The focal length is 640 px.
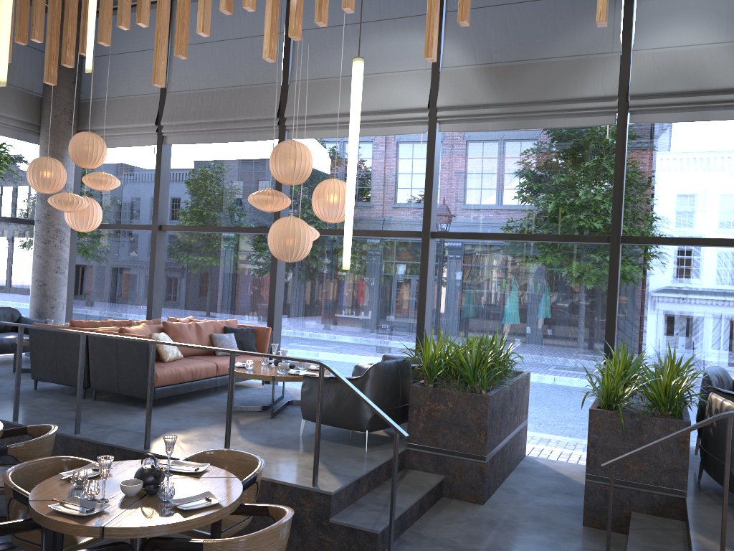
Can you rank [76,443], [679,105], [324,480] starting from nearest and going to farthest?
1. [324,480]
2. [76,443]
3. [679,105]

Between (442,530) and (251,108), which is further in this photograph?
(251,108)

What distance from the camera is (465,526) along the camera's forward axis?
186 inches

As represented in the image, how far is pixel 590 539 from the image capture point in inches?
182

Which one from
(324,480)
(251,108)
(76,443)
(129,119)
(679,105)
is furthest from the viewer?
(129,119)

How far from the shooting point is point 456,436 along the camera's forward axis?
532 cm

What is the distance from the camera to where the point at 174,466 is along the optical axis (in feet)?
12.7

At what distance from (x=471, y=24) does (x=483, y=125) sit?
119cm

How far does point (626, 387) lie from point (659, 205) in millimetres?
18885

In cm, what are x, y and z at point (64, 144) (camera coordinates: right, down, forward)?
(-452, -195, 949)

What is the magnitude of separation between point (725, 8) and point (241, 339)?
6.37m

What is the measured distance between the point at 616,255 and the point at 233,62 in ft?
18.3

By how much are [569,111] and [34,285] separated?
7809 mm

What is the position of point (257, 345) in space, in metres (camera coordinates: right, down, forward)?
(-1.40, 0.90, 8.15)

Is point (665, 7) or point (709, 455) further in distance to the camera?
point (665, 7)

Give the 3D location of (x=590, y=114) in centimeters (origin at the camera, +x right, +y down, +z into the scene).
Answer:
(237, -170, 672)

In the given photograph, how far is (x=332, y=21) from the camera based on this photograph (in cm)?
806

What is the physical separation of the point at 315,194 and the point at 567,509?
387cm

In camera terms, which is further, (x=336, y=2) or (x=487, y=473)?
(x=336, y=2)

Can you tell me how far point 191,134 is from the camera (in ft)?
29.3

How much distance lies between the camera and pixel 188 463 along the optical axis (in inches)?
155

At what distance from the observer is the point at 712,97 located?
20.3ft

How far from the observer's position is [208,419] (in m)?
6.11
